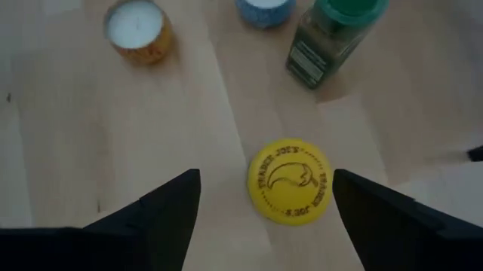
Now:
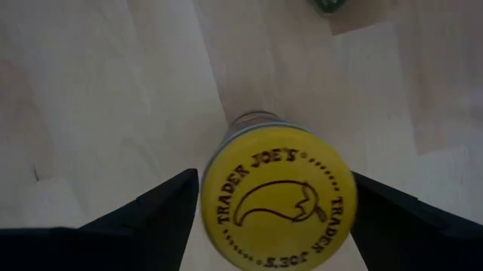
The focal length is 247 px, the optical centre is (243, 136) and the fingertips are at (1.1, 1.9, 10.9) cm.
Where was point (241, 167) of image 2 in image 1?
[270, 156]
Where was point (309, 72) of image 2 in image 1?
[303, 129]
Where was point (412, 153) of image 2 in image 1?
[387, 184]
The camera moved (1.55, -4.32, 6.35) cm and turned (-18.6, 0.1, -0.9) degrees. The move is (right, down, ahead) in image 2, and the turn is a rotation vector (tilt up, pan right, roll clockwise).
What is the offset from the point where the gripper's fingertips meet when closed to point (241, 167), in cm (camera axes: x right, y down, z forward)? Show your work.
Match in image 1: (270, 156)
Lens distortion: small
Corrected for the turn = (270, 156) rotated by (18.6, -0.1, 0.9) degrees = (271, 75)
Disparity in y = 75 - 167 = -92 px
Pixels from centre = 75 - 136 = -61 px
Depth = (focal length × move down - pixels from centre × move ahead) / disparity = (247 × (-4.32) - (-61) × 6.35) / (-92) = (-1067.04 - (-387.35)) / (-92) = -679.69 / (-92) = 7.4 cm
Right of the camera = (x - centre x) × depth / focal length = (241 - 243) × 7.4 / 247 = -0.1 cm
Down from the camera = (y - centre y) × depth / focal length = (167 - 136) × 7.4 / 247 = 0.9 cm
From the fingertips = (right, down, depth) - fingertips = (-0.1, 0.9, 7.4) - (1.1, 1.9, 10.9) = (-1.2, -1.0, -3.5) cm
Would closing now pinch that exact spot? no
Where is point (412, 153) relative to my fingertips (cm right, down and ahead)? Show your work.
Match in image 1: (387, 184)
Lens distortion: small
Corrected for the turn = (387, 184) rotated by (18.6, -0.1, 0.9) degrees = (385, 105)
Disparity in y = 105 - 153 = -48 px
Pixels from centre = 105 - 136 = -31 px
Depth = (focal length × move down - pixels from centre × move ahead) / disparity = (247 × (-4.32) - (-31) × 6.35) / (-48) = (-1067.04 - (-196.85)) / (-48) = -870.19 / (-48) = 18.1 cm
Right of the camera ≈ 12.5 cm
Down from the camera ≈ 1.3 cm
From the fingertips = (right, down, depth) - fingertips = (12.5, 1.3, 18.1) - (1.1, 1.9, 10.9) = (11.4, -0.6, 7.2) cm
Would closing now pinch that exact spot? no
